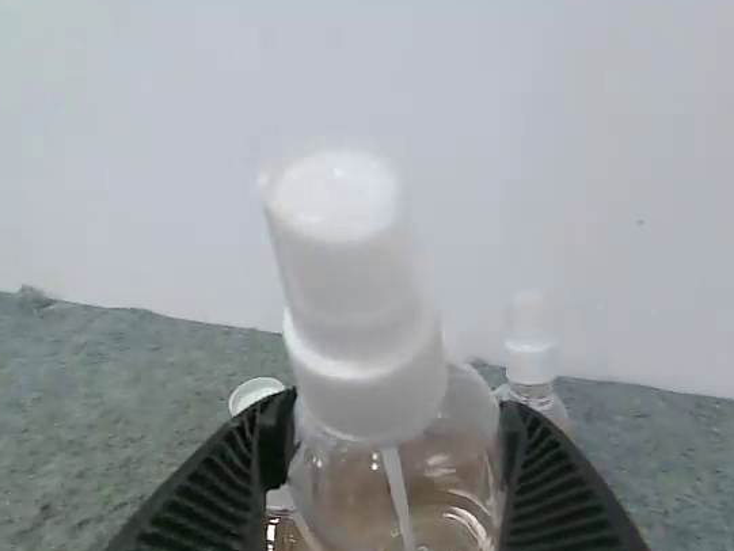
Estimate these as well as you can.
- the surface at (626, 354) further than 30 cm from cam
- Yes
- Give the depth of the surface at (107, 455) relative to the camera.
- Approx. 37 cm
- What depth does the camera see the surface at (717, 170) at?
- Approx. 37 cm
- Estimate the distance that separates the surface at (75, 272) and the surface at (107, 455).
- Approx. 24 cm
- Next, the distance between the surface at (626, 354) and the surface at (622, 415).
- Approx. 5 cm
